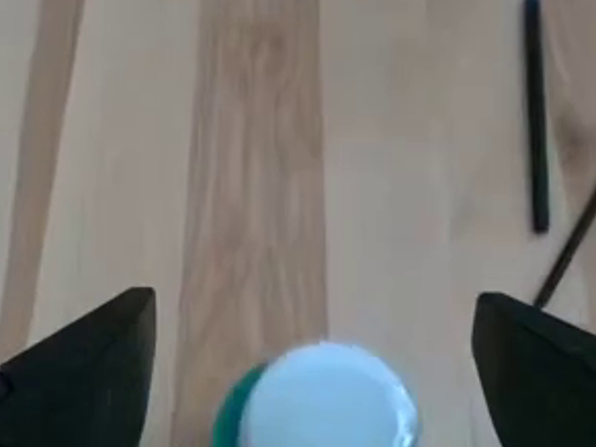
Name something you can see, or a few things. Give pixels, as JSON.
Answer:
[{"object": "white cap", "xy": [314, 427]}]

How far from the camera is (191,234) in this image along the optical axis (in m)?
0.216

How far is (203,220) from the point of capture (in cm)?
21.8

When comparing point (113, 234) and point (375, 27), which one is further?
point (375, 27)

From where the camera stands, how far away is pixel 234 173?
227 millimetres

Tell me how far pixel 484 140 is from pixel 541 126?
23 mm

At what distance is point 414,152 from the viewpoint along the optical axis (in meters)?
0.242

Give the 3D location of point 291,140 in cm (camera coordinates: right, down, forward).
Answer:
(-0.2, -2.9, 23.6)

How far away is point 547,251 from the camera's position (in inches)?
9.20

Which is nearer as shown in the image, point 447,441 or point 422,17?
point 447,441

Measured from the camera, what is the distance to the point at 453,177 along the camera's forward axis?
0.240 m

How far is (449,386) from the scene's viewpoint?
8.23 inches

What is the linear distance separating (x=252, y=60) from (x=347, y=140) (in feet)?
0.154

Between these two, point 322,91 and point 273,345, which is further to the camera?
point 322,91

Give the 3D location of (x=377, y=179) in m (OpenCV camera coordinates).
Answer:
(0.027, -0.016, 0.235)

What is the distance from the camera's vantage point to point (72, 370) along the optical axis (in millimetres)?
75

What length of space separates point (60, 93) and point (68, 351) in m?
0.171

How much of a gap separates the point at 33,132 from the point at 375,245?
0.122 m
